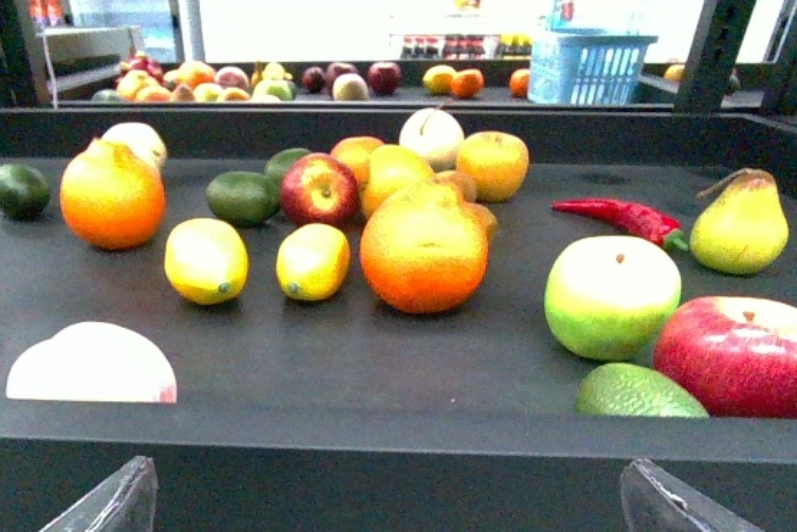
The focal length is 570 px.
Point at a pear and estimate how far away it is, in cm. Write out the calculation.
Location: (740, 223)
Opposite edges: (732, 273), (752, 168)
Apparent span = sqrt((752 - 732)^2 + (273 - 168)^2) = 107 px
Physical span ≈ 9.4 cm
Distance = focal length * physical span / apparent span = 570 * 9.4 / 107 = 50.1 cm
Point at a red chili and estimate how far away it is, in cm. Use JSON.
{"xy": [616, 214], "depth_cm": 60.3}
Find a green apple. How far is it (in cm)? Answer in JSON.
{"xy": [611, 295], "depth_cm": 34.0}
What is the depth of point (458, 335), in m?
0.405
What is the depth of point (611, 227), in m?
0.607
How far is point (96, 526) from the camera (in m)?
0.079
